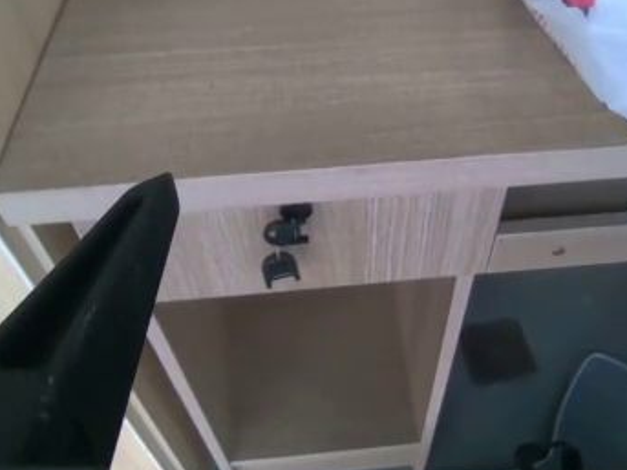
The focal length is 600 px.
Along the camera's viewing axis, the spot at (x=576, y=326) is 1027 mm out.
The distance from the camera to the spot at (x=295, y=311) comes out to 950 mm.
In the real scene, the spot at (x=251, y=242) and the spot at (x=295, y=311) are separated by 551 mm, point to point.
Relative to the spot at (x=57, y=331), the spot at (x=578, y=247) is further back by 362 mm.
